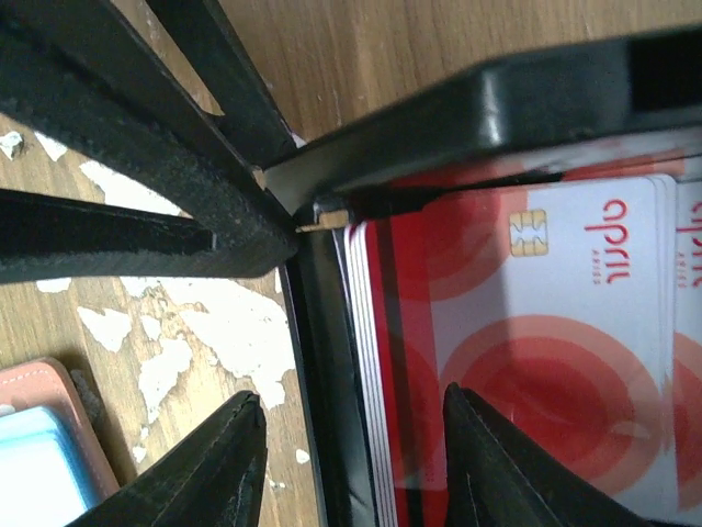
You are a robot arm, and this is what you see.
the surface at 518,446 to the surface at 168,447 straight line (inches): 4.7
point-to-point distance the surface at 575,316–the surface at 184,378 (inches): 4.5
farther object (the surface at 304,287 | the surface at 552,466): surface at 304,287
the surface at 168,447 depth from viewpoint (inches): 5.6
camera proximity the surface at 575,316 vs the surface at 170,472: surface at 170,472
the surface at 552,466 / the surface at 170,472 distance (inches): 2.1
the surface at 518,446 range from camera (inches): 2.6
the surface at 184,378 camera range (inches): 5.4
